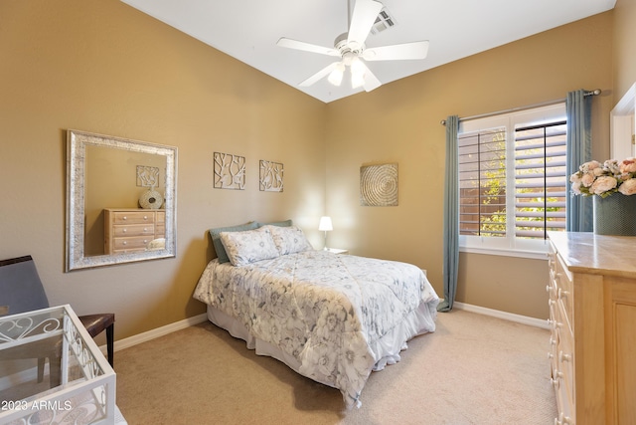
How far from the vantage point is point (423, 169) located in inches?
137

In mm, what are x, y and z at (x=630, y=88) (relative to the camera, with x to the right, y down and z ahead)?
(2244, -892, 1908)

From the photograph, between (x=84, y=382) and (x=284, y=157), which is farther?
(x=284, y=157)

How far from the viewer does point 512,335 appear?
257 cm

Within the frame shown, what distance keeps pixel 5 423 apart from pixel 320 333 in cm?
140

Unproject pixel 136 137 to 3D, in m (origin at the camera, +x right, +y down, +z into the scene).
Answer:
(-1.67, -0.69, 2.45)

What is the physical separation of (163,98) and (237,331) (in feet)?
7.83

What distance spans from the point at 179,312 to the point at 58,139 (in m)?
1.84

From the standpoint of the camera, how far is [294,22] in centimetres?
254

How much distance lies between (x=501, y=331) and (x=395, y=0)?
10.6 ft

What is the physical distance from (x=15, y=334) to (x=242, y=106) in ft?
9.40

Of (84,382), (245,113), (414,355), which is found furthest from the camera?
(245,113)

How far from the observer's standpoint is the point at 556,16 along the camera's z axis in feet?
8.17

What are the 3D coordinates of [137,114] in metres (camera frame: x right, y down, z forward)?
(-1.66, -0.90, 2.45)

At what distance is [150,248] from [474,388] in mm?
2908

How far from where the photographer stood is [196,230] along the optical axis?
2.88 metres

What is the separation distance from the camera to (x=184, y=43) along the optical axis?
9.03 feet

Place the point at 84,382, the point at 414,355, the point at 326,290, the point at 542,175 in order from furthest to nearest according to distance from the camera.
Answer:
the point at 542,175, the point at 414,355, the point at 326,290, the point at 84,382

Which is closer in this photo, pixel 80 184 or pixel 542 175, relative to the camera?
pixel 80 184

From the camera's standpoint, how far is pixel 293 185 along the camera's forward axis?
397 cm

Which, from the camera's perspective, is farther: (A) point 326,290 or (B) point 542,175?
(B) point 542,175

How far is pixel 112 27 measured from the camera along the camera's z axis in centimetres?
229

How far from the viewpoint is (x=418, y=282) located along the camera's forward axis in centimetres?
254
